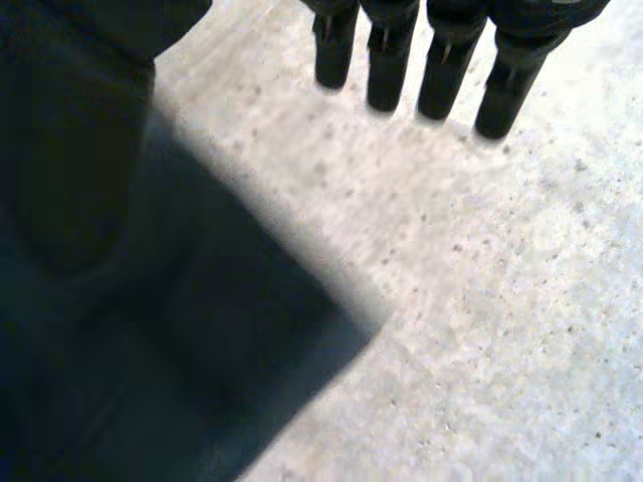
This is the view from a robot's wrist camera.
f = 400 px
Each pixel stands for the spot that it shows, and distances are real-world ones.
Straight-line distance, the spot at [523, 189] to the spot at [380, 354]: 0.29 meters.
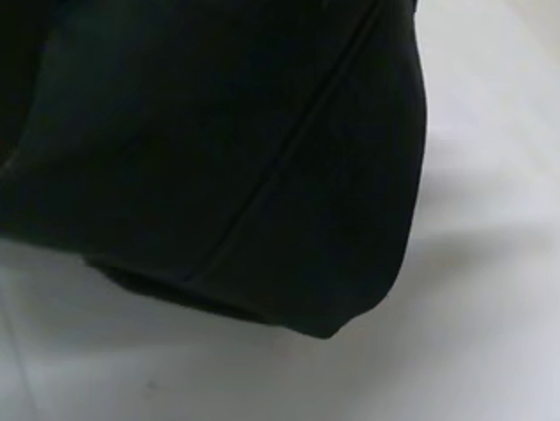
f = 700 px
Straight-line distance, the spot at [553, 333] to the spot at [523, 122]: 0.19 meters.
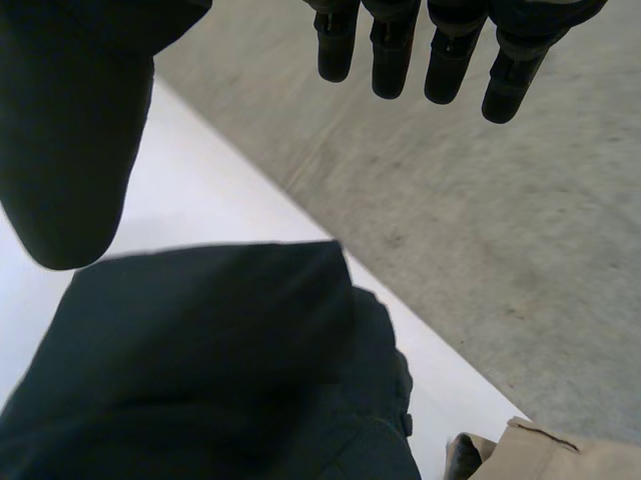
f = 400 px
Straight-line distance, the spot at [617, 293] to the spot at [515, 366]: 0.18 meters.
